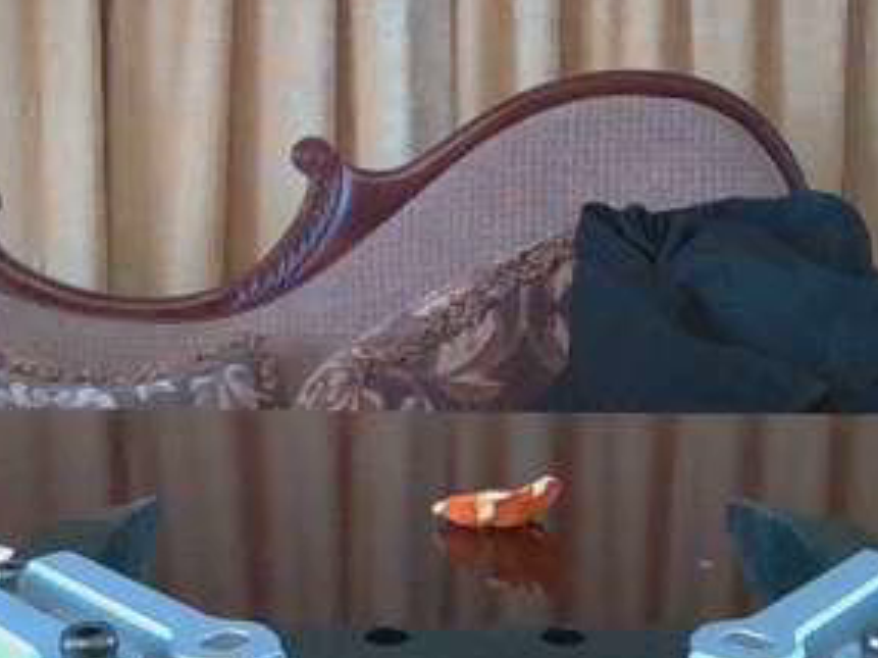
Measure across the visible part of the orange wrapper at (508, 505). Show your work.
Physical size ≈ 5.5 cm
Opposite edges: (444, 519), (561, 495)
Apparent size = √((561 − 444)² + (519 − 495)²) = 119 px
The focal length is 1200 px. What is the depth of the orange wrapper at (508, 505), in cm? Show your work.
Depth = focal length × physical size ÷ apparent size = 1200 × 5.5 ÷ 119 = 55.5 cm
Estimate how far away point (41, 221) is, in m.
2.45
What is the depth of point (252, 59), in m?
2.44
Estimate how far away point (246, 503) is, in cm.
58.6
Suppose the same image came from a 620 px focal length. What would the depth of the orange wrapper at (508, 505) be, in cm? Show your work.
Depth = focal length × physical size ÷ apparent size = 620 × 5.5 ÷ 119 = 28.7 cm
